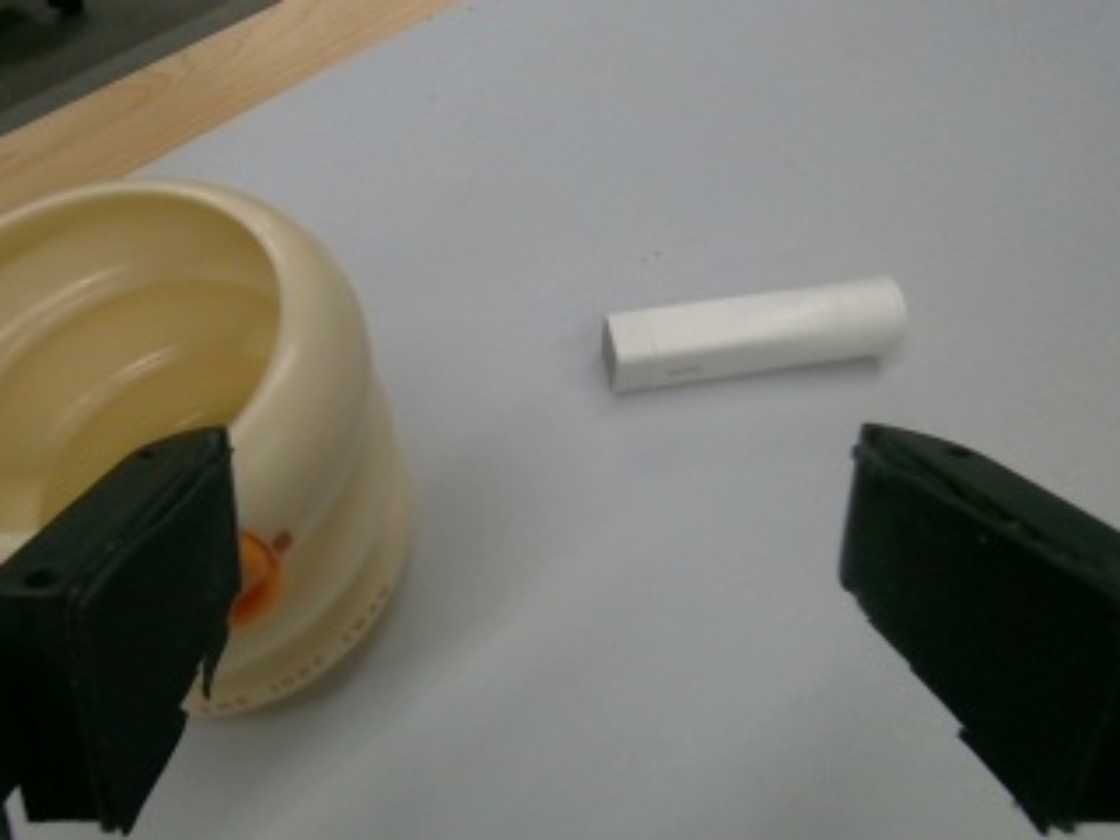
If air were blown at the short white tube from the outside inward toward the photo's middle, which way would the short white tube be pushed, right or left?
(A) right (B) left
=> (B) left
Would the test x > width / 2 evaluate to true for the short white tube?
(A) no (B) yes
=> (B) yes
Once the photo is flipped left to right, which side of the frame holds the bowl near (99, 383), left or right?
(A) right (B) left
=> (A) right
